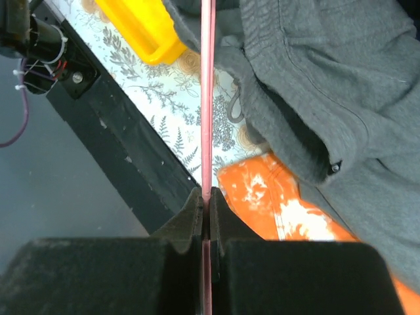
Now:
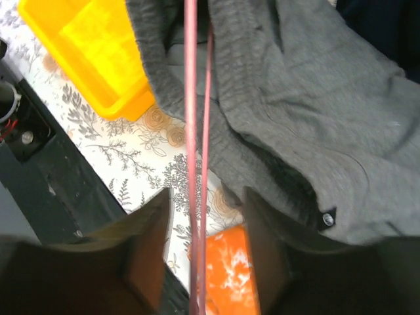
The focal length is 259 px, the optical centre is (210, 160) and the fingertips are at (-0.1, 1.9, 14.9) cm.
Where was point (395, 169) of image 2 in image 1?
[389, 125]
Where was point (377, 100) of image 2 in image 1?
[380, 56]
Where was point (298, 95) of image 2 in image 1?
[321, 43]
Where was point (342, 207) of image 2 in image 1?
[347, 158]
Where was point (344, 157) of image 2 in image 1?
[352, 117]
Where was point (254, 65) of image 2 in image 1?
[280, 7]
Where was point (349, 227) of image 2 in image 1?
[350, 168]
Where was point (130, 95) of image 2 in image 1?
[169, 43]
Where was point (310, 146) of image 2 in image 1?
[325, 105]
